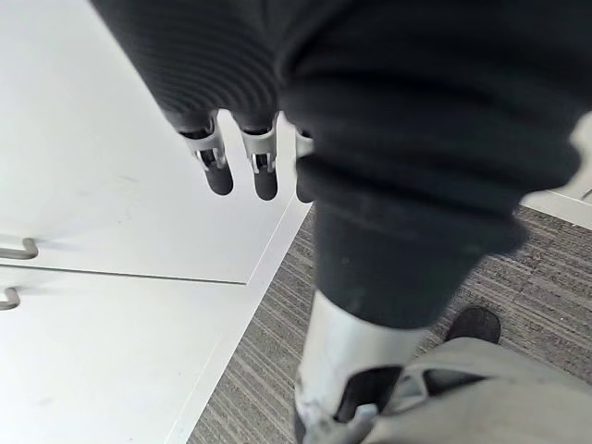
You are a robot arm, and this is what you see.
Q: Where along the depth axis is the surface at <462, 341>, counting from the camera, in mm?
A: about 292 mm
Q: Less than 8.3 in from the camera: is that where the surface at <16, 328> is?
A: no
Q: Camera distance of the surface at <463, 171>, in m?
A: about 0.051 m
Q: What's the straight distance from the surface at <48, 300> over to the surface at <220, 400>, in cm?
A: about 52.5 cm
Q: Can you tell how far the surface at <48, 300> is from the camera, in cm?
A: about 30.5 cm
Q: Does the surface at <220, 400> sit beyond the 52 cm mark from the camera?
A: yes
